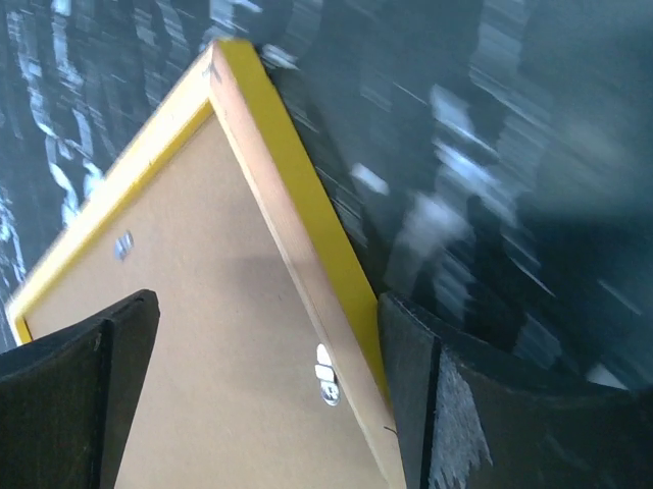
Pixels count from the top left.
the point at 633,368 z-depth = 11.8 centimetres.
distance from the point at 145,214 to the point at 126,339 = 12.3 centimetres.
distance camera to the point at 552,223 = 12.3 centimetres.
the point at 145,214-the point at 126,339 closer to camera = The point at 126,339.
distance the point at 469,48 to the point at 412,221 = 5.2 centimetres.
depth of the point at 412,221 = 14.5 centimetres.
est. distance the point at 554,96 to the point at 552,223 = 3.3 centimetres.
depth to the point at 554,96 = 11.7 centimetres.
